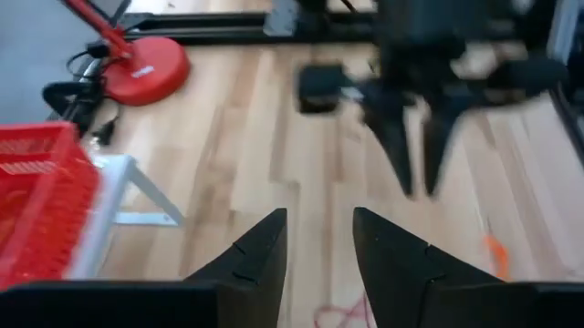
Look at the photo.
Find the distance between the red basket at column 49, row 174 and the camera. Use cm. 19.2 centimeters
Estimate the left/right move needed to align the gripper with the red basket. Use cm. left: 17.1 centimeters
